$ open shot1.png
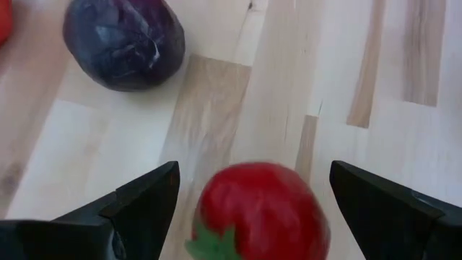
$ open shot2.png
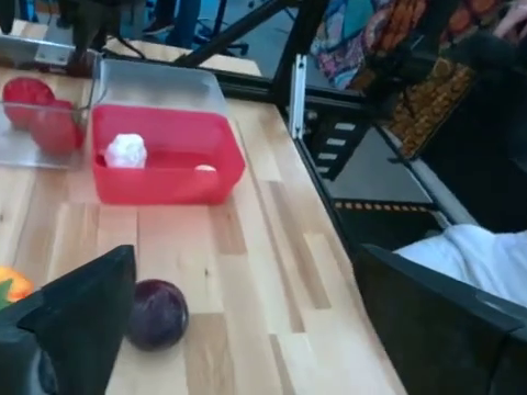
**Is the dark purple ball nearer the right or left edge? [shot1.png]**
Left

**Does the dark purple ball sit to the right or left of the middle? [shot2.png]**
Left

